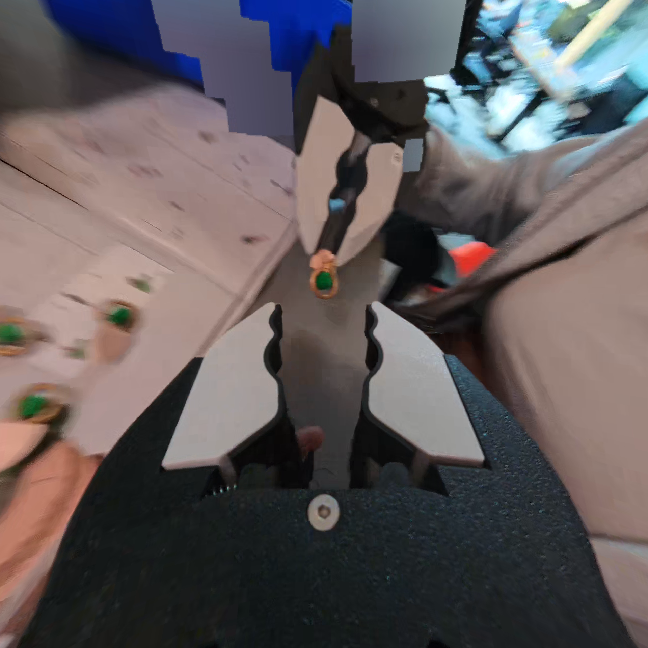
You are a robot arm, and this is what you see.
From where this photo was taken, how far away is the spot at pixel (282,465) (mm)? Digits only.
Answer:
149
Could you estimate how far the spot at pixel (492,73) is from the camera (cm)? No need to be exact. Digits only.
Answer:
293
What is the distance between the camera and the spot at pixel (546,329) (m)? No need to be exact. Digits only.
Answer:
0.21
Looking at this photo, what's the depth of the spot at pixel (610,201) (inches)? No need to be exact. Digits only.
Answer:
9
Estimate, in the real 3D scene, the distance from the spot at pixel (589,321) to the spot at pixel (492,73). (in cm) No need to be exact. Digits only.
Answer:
416
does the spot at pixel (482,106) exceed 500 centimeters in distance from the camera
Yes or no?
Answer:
No.
